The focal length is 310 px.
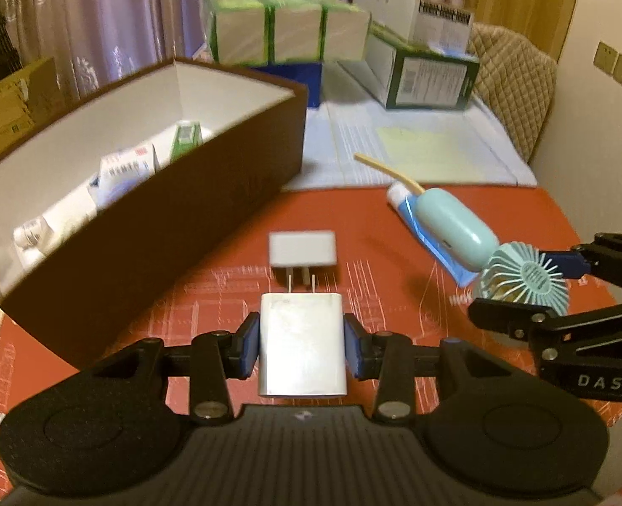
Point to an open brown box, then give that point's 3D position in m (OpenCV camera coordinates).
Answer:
(164, 237), at (-0.119, -0.012, 0.235)

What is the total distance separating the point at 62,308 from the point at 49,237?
0.14 meters

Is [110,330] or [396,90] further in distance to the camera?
[396,90]

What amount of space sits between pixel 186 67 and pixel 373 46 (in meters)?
0.35

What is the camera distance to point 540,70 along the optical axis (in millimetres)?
614

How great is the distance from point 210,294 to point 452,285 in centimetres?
23.8

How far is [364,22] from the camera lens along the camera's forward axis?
0.39 metres

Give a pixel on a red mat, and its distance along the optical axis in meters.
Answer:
(501,212), 0.381 meters

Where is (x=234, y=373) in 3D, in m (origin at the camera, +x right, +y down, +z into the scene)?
(-0.027, 0.042, 0.103)

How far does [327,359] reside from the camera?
13.4 centimetres

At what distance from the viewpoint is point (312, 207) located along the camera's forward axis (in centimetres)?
35.6

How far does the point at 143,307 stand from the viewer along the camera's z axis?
9.88 inches

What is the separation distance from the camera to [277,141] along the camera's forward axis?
305 mm

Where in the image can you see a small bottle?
(29, 235)

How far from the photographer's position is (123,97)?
1.101 ft

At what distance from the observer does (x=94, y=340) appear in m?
0.21

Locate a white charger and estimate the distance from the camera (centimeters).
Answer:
[303,346], 13.7 centimeters

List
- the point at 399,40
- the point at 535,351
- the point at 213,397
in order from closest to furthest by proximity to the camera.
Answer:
the point at 213,397 < the point at 535,351 < the point at 399,40

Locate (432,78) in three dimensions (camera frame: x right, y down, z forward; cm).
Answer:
(22.9, -32.0, 48.7)

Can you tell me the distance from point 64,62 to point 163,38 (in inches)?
23.66

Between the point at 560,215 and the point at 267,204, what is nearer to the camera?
the point at 267,204
